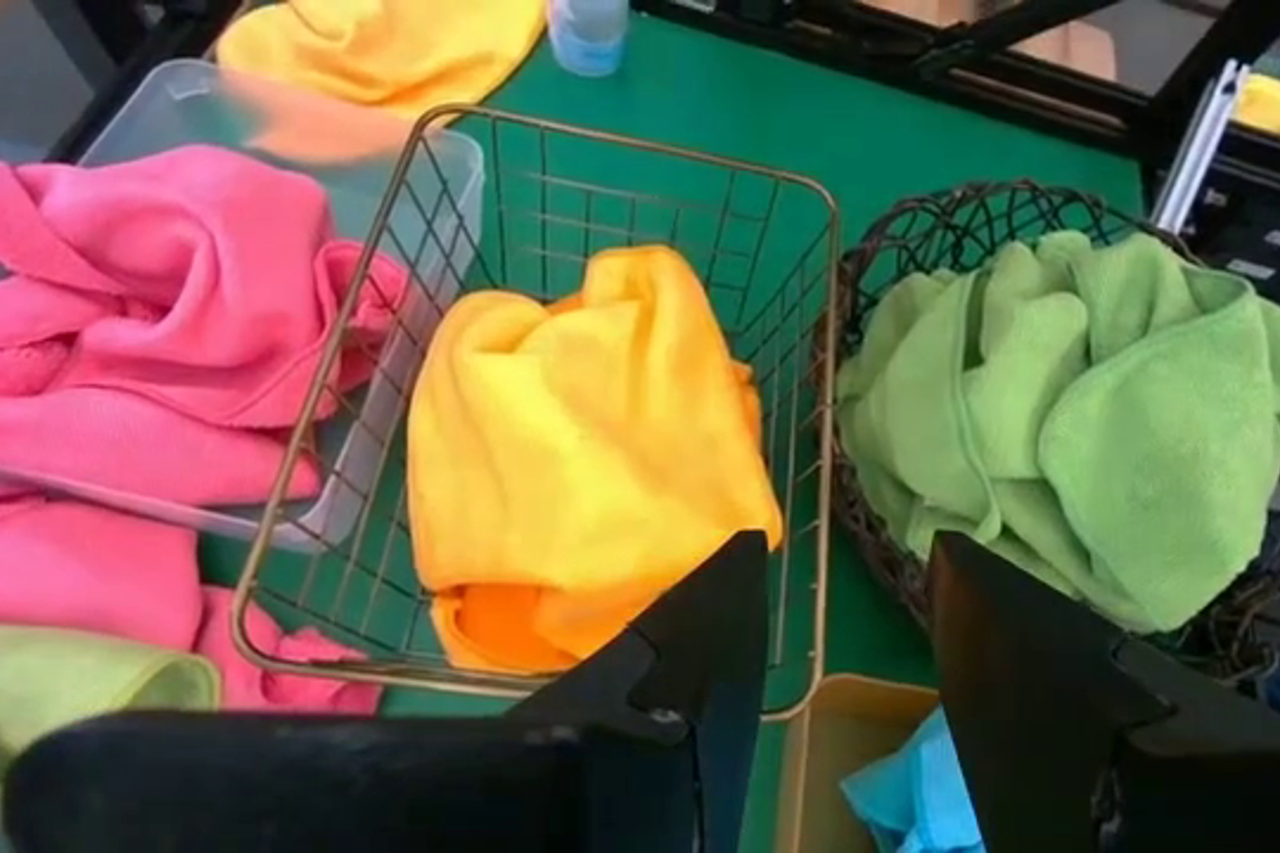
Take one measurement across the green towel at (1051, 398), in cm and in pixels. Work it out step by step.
Actual span ≈ 21.9 cm
Endpoints: (887, 294), (1263, 533)
Apparent span = √((1263 - 887)² + (533 - 294)²) = 446 px
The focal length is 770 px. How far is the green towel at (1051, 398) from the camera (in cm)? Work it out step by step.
Depth = focal length × actual span / apparent span = 770 × 21.9 / 446 = 37.8 cm
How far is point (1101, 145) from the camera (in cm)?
67.8
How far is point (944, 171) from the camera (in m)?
0.62
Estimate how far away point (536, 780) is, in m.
0.04
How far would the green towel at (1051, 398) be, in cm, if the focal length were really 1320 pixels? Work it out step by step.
Depth = focal length × actual span / apparent span = 1320 × 21.9 / 446 = 64.8 cm
